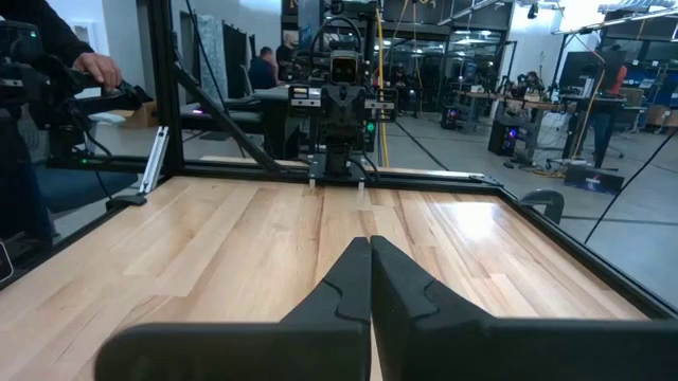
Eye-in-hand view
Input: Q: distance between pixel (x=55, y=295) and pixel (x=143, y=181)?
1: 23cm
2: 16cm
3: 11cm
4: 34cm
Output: 4
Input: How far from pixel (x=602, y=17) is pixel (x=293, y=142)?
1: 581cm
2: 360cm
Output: 1
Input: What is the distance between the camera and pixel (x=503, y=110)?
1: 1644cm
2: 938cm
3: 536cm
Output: 3
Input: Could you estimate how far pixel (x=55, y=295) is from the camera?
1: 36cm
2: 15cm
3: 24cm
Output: 1
